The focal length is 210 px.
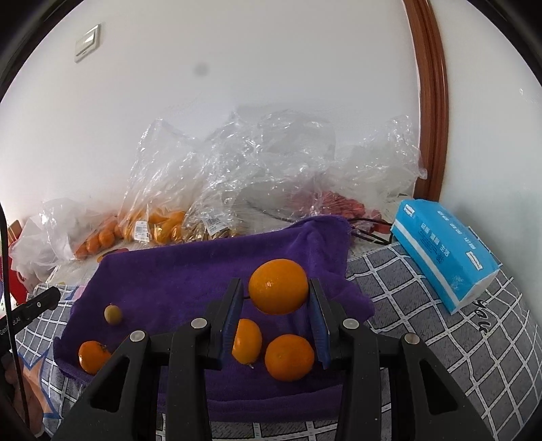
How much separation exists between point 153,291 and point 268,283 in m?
0.220

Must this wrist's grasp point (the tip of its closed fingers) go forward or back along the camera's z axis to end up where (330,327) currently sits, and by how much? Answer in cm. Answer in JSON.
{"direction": "back", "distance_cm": 5.5}

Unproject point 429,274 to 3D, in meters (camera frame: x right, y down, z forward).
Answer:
(0.186, 0.052, 0.196)

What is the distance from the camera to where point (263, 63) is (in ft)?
0.980

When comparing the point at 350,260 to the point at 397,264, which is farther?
the point at 350,260

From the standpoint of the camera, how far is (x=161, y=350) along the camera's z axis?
0.200 feet

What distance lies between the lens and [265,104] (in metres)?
0.342

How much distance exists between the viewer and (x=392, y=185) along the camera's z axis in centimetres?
35.0

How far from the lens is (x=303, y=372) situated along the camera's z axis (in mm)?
132

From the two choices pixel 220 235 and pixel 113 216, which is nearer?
pixel 220 235

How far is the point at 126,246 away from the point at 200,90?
0.341 m

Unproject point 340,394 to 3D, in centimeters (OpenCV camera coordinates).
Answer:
(4.5, 11.3, 10.6)

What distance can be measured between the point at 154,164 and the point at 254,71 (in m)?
0.251

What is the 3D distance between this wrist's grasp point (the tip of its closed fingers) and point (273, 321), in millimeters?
85

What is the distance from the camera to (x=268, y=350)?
14.9 cm

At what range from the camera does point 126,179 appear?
377 millimetres

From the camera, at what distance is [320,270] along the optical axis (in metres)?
0.211

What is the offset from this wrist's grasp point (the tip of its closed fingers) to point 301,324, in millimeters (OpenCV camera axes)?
(25, 53, 56)

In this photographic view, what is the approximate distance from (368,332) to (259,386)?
0.413 ft

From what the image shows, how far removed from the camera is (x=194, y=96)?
1.042ft

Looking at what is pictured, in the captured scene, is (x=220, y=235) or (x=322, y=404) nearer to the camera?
(x=322, y=404)

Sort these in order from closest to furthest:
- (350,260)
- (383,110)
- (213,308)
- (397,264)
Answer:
1. (213,308)
2. (397,264)
3. (350,260)
4. (383,110)

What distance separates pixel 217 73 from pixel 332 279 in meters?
0.394

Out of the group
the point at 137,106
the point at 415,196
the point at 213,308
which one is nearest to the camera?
the point at 213,308

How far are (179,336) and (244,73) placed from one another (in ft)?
1.350

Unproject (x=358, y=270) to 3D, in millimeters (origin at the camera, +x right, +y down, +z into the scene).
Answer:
(103, 49, 242)

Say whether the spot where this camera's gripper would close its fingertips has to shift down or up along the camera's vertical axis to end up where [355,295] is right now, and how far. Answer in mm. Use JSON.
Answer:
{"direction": "down", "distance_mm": 19}
